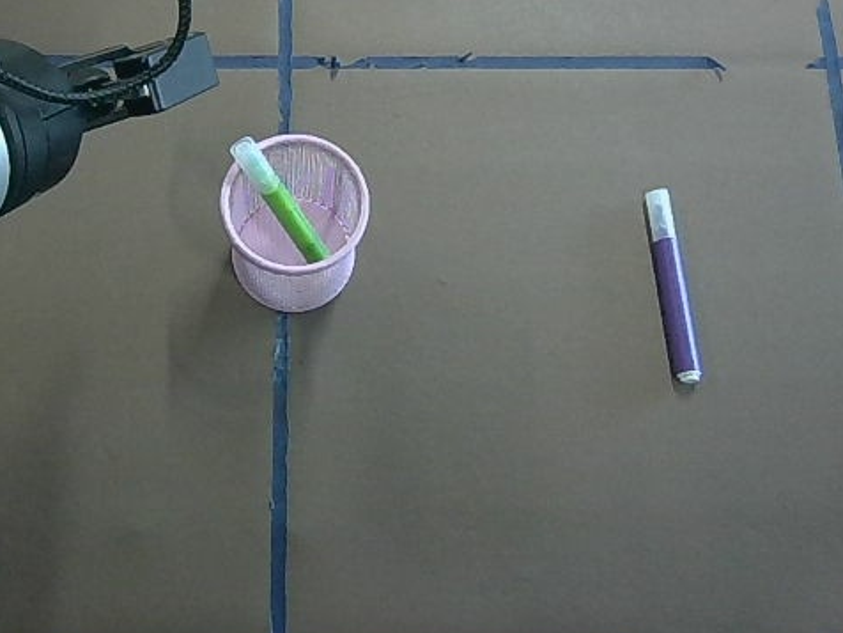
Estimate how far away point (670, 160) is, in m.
0.872
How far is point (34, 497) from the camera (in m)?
0.789
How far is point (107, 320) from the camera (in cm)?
83.0
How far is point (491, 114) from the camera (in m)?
0.885
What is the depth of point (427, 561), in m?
0.775
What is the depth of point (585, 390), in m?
0.817
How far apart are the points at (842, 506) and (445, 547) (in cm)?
25.4
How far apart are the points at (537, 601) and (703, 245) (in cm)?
26.8
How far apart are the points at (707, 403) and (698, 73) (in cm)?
24.1
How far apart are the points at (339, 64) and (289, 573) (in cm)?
35.5
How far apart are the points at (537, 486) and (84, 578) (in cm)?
29.1
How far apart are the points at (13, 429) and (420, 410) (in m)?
0.266
